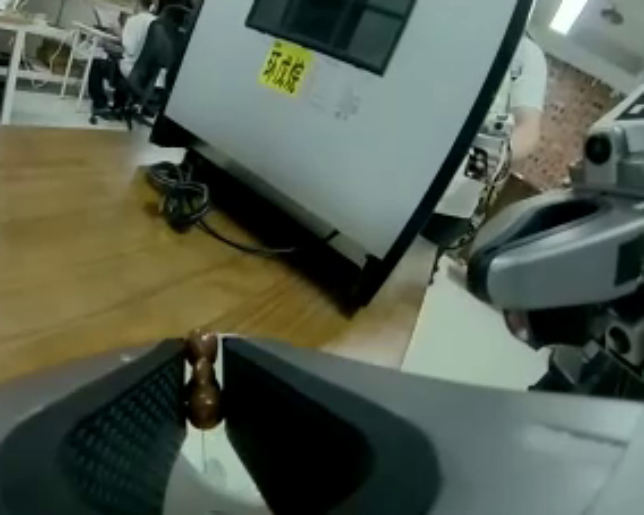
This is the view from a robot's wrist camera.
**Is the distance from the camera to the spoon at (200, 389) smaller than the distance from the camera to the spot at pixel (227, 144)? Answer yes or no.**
yes

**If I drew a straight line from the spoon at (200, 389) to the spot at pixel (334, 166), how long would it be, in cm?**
Close to 33.2 centimeters.

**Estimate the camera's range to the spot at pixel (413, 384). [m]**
Somewhere near 0.085 meters.

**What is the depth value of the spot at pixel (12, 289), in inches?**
Roughly 7.6 inches from the viewpoint.

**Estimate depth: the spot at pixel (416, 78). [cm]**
It's about 34.2 centimeters away.

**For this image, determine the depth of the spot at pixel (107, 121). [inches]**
Estimated at 92.6 inches.

